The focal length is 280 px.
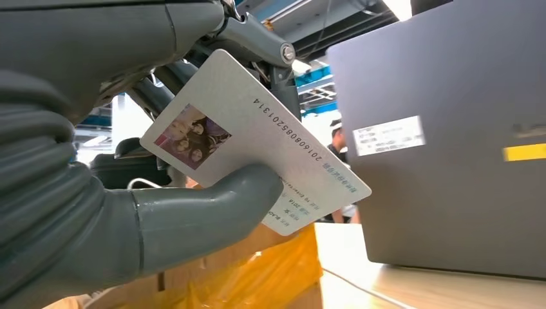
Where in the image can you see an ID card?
(257, 138)

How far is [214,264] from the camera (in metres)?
0.144

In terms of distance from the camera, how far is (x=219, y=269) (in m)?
0.146

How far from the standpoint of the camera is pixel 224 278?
147mm

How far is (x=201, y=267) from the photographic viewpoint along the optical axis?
0.138 m
